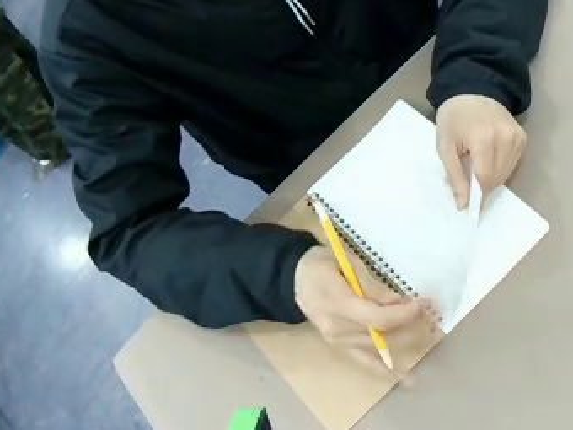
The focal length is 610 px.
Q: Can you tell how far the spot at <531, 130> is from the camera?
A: About 55.8 cm from the camera.
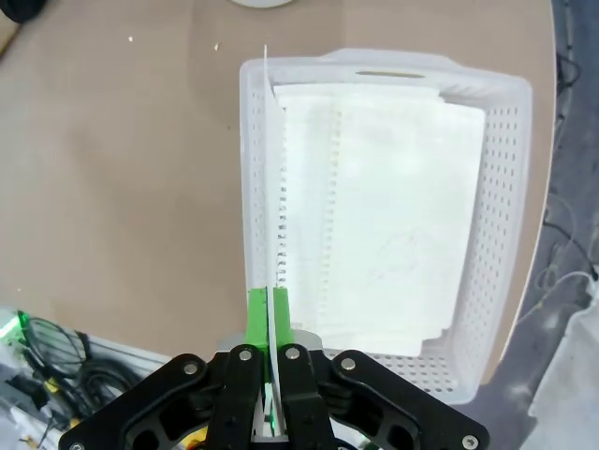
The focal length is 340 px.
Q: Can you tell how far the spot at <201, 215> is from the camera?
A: About 33.2 cm from the camera.
